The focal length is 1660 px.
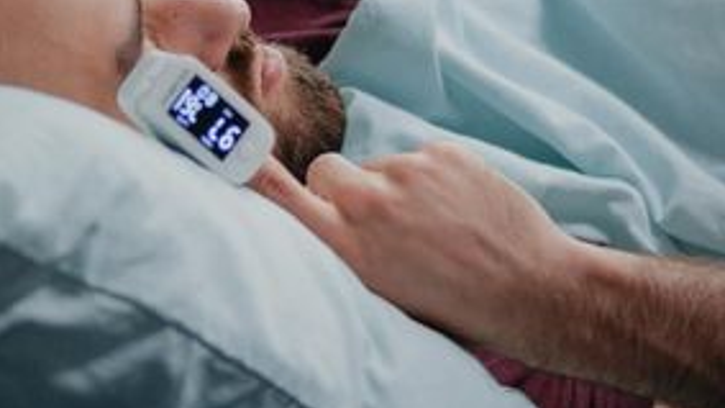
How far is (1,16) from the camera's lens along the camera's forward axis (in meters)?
0.90

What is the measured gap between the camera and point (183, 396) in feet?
2.10

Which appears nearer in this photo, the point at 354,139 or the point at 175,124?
the point at 175,124

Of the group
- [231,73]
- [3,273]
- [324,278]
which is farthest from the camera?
[231,73]

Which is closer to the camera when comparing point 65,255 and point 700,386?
point 65,255

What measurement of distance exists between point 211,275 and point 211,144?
6.2 inches

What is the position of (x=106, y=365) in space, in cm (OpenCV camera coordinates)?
(-10, 6, 63)

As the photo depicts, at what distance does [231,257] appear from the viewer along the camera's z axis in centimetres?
66

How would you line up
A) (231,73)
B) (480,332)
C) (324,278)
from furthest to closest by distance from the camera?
(231,73)
(480,332)
(324,278)

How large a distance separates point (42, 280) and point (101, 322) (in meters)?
0.03

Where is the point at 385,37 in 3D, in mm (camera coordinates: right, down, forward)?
(16, -114, 1140)

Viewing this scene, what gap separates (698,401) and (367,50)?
376 mm

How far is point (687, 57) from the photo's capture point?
121cm

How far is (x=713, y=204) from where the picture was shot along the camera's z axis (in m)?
1.11

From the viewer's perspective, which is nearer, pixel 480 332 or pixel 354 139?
pixel 480 332

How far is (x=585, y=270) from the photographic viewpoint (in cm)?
89

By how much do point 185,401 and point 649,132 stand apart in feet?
1.97

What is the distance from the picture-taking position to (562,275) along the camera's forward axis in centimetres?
89

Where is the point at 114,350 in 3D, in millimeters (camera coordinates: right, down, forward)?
(-93, 54, 627)

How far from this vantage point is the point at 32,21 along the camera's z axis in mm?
899

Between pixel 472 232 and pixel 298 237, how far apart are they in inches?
6.7

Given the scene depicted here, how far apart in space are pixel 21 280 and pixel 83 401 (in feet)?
0.17

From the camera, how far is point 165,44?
3.32 feet
